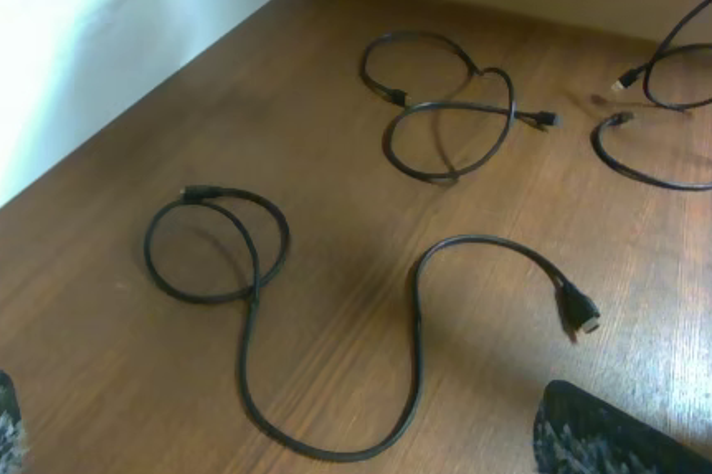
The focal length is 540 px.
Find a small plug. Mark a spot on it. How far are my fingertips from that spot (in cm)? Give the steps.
Where the fingertips would meet: pixel (281, 405), depth ≈ 9.5 cm
Small plug: pixel (580, 314), depth ≈ 46.1 cm
Ahead = object depth − fingertip depth = 46.1 − 9.5 = 36.6 cm
Right of the fingertips ≈ 25.5 cm
Down from the fingertips ≈ 5.2 cm
Total distance = √(ahead² + right² + down²) = √(36.6² + 25.5² + 5.2²) = 44.9 cm
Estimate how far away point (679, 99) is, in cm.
67.2
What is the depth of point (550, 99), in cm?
68.6
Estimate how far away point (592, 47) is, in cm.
76.9
